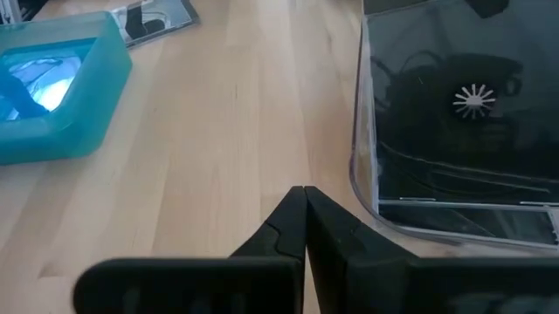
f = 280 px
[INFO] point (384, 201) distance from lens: 9.0 in
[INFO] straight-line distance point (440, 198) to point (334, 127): 4.4 in
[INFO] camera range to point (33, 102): 13.2 in
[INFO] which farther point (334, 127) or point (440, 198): Point (334, 127)
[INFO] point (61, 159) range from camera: 11.8 in
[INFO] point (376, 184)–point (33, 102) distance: 15.7 in
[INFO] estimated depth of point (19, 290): 8.7 in
